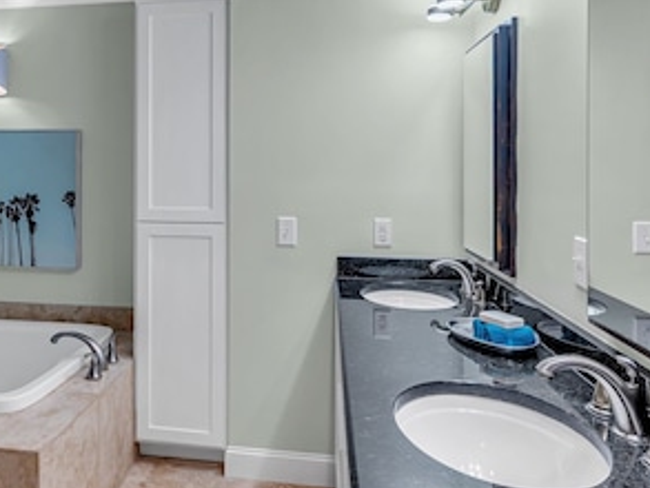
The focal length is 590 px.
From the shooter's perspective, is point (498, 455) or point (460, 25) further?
point (460, 25)

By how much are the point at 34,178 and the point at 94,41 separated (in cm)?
85

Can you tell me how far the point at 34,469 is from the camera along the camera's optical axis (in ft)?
6.21

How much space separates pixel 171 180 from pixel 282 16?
3.04 feet

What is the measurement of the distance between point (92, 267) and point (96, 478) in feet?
3.91

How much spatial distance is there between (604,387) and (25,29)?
10.4ft

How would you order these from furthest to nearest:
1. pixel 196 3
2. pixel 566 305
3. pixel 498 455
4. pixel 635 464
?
pixel 196 3 → pixel 566 305 → pixel 498 455 → pixel 635 464

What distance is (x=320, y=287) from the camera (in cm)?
278

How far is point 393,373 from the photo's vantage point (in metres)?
1.59

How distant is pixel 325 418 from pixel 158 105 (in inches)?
65.3

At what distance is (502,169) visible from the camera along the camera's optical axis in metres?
2.18

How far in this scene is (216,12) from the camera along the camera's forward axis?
104 inches

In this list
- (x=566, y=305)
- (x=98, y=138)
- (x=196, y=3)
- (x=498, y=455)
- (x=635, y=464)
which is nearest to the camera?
(x=635, y=464)

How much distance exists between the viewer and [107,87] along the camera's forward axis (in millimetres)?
3064

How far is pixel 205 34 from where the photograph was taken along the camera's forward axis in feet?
8.73

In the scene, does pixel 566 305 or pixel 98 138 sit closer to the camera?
pixel 566 305

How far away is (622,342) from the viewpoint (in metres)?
1.48

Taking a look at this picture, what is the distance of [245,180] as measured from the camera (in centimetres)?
273

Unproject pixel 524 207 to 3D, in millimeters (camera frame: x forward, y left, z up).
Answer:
(2064, -619, 132)

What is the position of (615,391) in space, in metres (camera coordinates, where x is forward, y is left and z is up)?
(1.33, -0.55, -0.28)

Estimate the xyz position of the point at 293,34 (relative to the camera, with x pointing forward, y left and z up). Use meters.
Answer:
(2.65, 0.15, 0.97)

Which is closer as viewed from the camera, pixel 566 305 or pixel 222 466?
pixel 566 305

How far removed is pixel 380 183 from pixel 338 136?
28 cm
